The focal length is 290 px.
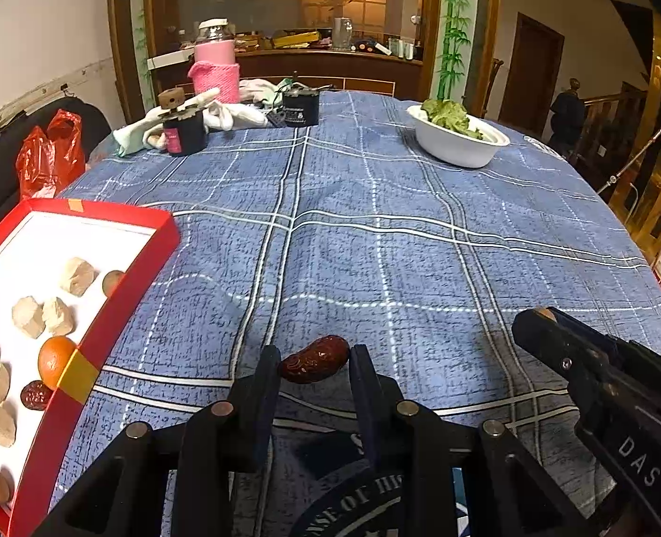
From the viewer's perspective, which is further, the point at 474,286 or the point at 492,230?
the point at 492,230

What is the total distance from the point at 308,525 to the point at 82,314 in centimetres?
19.2

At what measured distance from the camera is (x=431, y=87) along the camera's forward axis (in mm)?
1070

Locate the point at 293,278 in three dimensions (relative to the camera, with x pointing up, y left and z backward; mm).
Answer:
(-7, 24, -189)

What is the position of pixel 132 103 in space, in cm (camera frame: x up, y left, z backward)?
(93.4, 107.6, -114.3)

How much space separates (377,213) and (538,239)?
0.602 ft

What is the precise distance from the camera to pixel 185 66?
3.072ft

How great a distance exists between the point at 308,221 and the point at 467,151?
0.773 feet

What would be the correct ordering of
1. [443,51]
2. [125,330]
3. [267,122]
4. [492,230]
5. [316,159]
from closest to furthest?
[125,330] < [492,230] < [316,159] < [267,122] < [443,51]

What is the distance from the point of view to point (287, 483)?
0.329ft

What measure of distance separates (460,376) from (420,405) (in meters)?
0.085

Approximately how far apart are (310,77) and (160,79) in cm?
73.6

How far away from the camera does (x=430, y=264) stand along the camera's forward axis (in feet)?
0.689

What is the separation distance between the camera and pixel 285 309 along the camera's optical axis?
171mm

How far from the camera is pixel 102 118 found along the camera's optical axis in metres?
0.956

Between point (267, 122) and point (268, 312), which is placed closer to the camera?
point (268, 312)

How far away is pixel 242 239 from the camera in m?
0.212

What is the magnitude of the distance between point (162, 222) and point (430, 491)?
0.213m

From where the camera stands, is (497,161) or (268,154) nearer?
(268,154)

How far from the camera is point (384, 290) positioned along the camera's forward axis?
0.615 ft

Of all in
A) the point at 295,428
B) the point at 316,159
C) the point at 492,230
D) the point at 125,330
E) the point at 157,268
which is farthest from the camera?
the point at 316,159

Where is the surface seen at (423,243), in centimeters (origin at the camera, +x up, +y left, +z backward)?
(2.1, -7.5, -22.5)

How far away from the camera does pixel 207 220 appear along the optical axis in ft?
0.744
